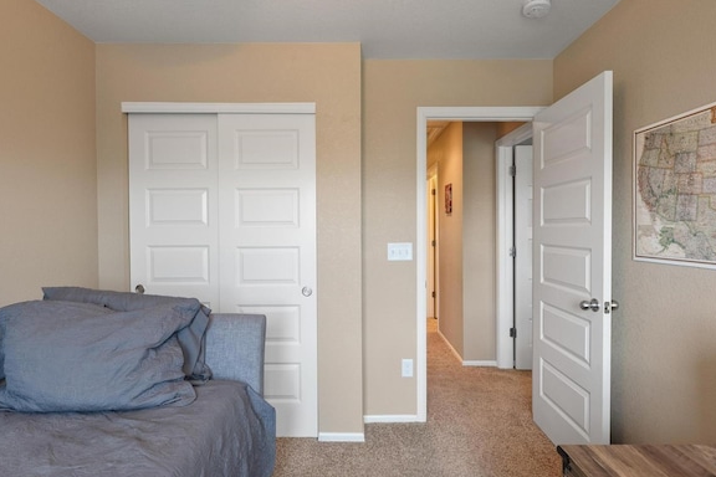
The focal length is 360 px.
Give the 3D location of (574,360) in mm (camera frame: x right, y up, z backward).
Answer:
(1174, -665, -1934)

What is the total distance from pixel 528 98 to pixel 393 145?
995 mm

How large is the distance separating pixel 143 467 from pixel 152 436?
0.15 m

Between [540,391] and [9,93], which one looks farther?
[540,391]

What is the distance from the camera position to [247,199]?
229 centimetres

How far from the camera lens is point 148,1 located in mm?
1836

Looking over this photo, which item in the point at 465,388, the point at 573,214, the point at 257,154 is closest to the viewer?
the point at 573,214

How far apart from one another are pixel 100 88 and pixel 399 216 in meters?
2.09

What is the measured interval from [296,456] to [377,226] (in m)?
1.50

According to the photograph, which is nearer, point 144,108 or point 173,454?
point 173,454

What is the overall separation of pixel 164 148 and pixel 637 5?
2708 millimetres

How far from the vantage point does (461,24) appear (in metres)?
2.05

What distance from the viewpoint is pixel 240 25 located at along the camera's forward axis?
205 centimetres

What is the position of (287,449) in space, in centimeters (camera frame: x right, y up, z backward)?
(-42, -127, -212)

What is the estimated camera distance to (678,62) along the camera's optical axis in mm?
1532

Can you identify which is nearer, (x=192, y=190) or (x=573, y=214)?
(x=573, y=214)

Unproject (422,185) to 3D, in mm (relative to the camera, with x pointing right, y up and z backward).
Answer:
(437, 359, -2447)

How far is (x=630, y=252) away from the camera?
1.76 m

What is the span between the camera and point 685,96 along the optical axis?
1.49m

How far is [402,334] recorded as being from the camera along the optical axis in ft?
8.03

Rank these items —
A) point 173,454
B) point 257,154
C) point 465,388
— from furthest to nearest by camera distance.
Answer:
point 465,388, point 257,154, point 173,454

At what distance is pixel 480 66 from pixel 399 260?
4.74ft

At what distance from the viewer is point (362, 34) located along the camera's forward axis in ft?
7.03
